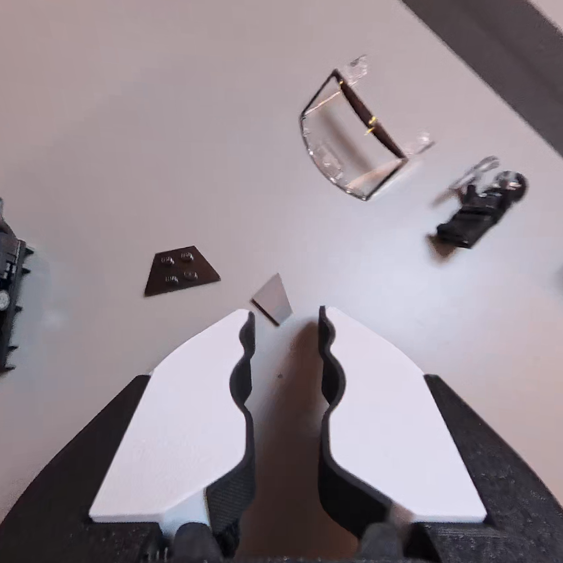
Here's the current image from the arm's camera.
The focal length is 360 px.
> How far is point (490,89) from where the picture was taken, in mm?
182 millimetres
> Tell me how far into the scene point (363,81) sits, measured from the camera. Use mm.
180 millimetres
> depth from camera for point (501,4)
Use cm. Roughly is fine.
19 centimetres
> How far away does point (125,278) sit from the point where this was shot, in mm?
152 millimetres
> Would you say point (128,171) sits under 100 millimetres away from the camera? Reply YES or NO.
NO
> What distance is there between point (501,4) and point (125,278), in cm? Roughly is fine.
22 centimetres
